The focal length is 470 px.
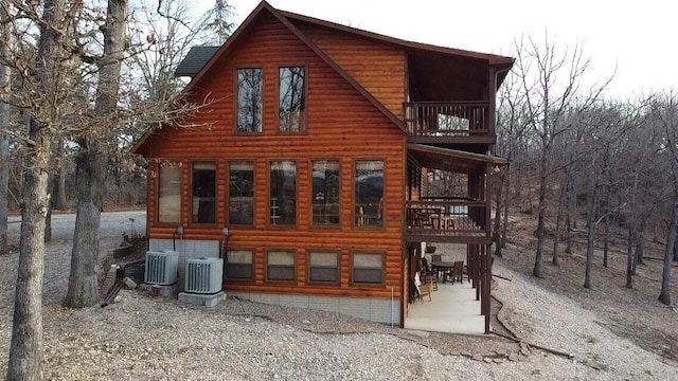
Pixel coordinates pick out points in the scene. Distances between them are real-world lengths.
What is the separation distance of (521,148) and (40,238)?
30.8 m

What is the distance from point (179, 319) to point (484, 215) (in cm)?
793

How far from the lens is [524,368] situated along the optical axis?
9586 millimetres

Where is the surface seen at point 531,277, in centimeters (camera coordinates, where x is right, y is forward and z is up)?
(902, 2186, -410)

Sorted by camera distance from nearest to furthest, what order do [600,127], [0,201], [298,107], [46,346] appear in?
[46,346]
[298,107]
[0,201]
[600,127]

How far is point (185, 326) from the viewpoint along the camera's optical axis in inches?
359

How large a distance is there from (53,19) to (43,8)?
0.33 metres

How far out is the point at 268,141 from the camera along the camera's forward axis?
1223 cm

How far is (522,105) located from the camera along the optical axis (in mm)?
29719

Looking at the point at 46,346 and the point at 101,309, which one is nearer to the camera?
the point at 46,346

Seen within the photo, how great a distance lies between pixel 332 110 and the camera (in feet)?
39.0

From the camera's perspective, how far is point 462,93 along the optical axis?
644 inches

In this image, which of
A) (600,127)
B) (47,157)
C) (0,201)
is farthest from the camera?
(600,127)

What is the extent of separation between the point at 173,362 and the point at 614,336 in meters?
13.3

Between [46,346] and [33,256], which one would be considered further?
[46,346]

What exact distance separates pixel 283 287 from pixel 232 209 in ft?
8.14

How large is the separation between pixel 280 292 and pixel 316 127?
14.4 feet

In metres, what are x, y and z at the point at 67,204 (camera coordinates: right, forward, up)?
(-19.76, 33.91, -1.04)

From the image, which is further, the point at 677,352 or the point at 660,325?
the point at 660,325

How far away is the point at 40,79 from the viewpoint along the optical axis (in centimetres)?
583

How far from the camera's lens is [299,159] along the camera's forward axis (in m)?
12.1

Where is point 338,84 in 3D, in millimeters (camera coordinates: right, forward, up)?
(-14, 11883, 2714)

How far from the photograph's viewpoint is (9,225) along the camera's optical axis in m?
22.2
